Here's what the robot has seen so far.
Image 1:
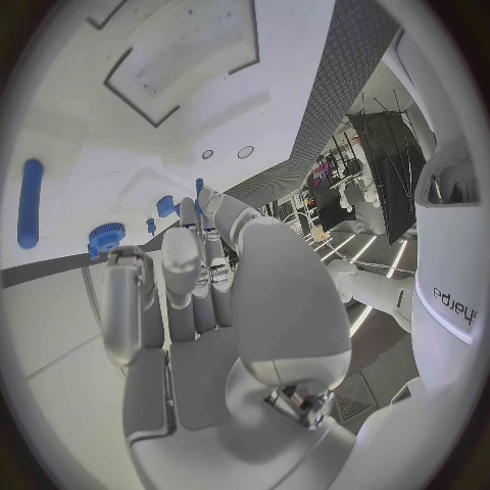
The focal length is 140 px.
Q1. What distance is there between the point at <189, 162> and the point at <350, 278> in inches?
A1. 20.5

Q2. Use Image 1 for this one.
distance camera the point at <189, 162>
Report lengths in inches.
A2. 5.3

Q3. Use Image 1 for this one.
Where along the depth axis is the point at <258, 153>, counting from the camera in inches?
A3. 7.2

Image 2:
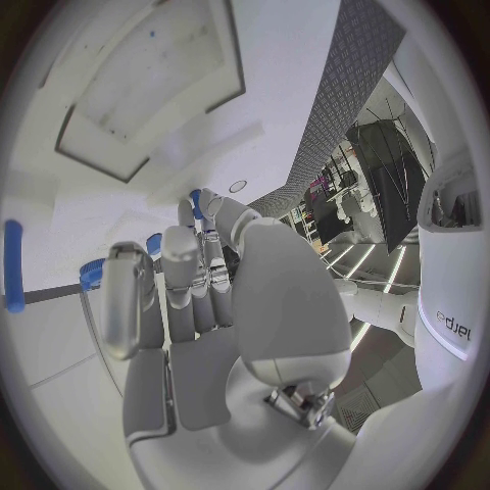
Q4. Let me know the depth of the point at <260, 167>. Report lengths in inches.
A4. 5.7

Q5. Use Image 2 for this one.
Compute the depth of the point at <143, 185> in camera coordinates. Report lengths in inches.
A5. 3.3

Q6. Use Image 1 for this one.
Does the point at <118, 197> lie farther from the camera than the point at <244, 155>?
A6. No

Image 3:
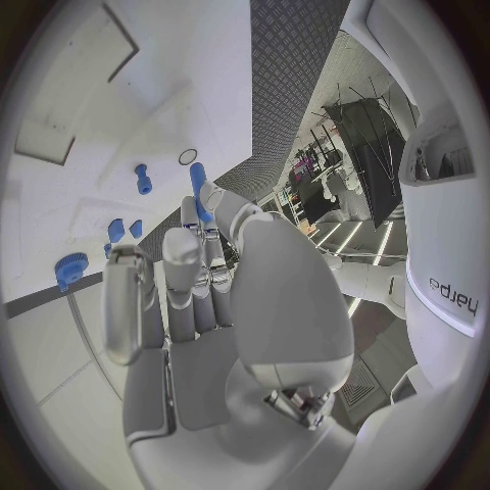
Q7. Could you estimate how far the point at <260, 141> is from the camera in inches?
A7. 7.9

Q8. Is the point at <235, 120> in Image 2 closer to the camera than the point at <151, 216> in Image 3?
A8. Yes

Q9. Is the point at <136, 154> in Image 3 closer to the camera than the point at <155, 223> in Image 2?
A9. Yes

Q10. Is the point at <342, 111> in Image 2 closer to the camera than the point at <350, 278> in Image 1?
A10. Yes

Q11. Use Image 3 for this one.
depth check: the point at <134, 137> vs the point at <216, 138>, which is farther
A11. point at <216, 138>

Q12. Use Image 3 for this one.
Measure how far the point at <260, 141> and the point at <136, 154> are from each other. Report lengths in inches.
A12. 7.1

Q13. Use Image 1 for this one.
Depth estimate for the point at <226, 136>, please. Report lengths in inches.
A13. 4.8

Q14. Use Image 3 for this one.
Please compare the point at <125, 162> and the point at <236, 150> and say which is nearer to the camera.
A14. point at <125, 162>

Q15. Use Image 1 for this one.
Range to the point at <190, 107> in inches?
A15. 3.0

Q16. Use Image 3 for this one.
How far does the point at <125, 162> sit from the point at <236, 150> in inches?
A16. 5.8

